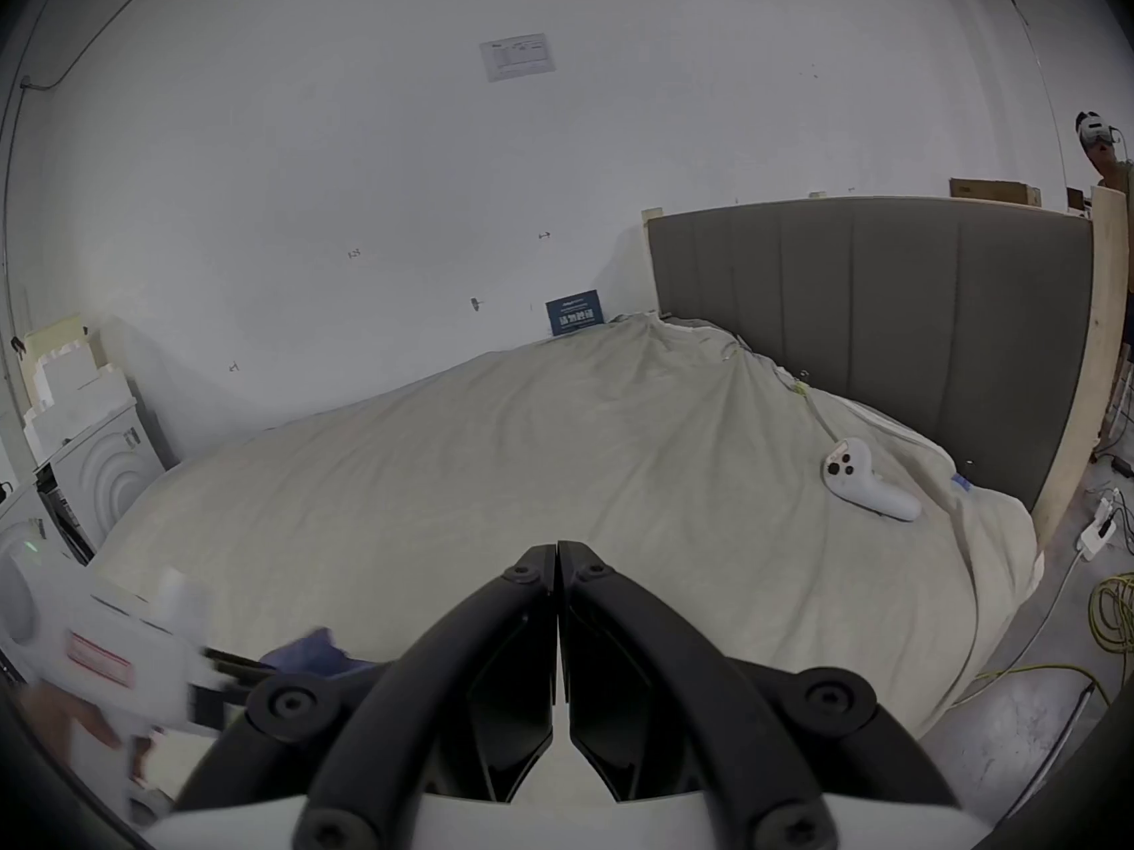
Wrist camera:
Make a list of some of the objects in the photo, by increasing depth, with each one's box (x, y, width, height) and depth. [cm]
- white VR controller: [822, 437, 99, 84], 33.5 cm
- white paper sign: [480, 34, 75, 47], 92.2 cm
- dark blue box: [546, 290, 58, 46], 125.2 cm

